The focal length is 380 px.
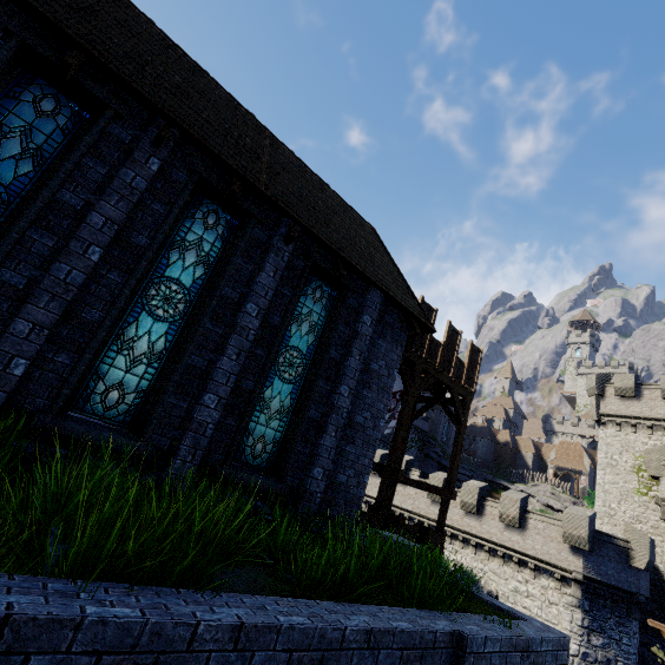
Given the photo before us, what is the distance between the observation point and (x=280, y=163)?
9721mm

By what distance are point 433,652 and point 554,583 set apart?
25.1 meters

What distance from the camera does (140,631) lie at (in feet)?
8.26

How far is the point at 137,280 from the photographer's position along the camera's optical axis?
6610 millimetres

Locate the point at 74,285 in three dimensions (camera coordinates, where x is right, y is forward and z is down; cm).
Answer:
(-394, 586, -72)

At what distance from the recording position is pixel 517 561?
965 inches

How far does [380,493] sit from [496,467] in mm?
66940

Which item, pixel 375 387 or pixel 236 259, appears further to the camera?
pixel 375 387

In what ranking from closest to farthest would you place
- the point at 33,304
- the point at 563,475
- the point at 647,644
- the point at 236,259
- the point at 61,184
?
the point at 33,304 < the point at 61,184 < the point at 236,259 < the point at 647,644 < the point at 563,475

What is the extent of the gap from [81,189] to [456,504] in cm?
3051

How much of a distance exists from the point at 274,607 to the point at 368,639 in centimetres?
106

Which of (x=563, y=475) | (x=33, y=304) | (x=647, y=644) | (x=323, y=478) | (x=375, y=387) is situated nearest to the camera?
(x=33, y=304)

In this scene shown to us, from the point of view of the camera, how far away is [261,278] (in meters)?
7.91

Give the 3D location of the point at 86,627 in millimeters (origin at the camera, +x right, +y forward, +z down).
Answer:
(-1455, 2338, 1745)

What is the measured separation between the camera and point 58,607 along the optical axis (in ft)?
7.63

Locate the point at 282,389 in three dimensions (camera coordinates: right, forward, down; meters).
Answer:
(-1.13, 8.61, 1.28)

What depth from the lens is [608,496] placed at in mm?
28705

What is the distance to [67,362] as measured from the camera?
5.95m

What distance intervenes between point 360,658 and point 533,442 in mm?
81613

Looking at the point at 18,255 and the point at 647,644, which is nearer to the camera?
the point at 18,255

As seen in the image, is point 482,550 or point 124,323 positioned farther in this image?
point 482,550

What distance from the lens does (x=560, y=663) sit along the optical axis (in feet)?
20.0

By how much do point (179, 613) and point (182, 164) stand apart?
23.3ft
